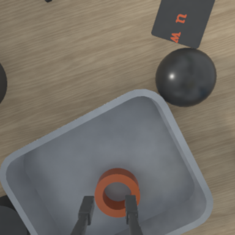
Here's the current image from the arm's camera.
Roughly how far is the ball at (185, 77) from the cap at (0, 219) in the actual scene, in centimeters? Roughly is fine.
24cm.
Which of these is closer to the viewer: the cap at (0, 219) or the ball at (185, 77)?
The ball.
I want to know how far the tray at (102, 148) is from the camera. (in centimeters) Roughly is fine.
25cm.
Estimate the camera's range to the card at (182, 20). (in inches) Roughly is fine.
9in.
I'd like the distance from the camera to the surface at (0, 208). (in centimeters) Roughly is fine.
24cm.
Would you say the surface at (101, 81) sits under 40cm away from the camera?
Yes.
